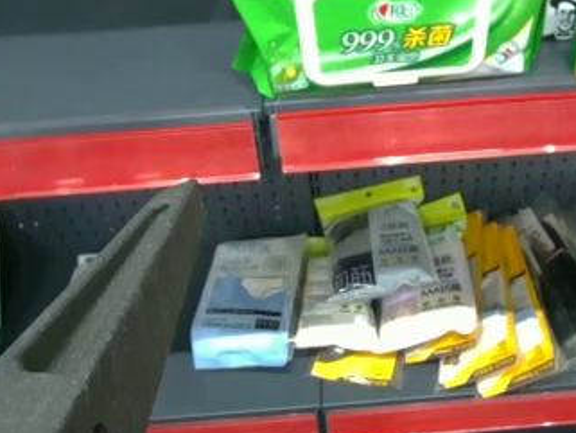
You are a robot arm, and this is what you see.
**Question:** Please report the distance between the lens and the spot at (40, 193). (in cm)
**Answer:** About 42.4 centimeters

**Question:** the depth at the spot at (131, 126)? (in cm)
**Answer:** About 40.1 centimeters

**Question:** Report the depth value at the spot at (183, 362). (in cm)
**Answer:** About 73.9 centimeters

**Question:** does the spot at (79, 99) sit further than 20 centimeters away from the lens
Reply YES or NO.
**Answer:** YES

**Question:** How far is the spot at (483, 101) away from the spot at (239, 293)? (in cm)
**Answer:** About 45.4 centimeters

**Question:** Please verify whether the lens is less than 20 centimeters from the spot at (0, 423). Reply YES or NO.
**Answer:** YES

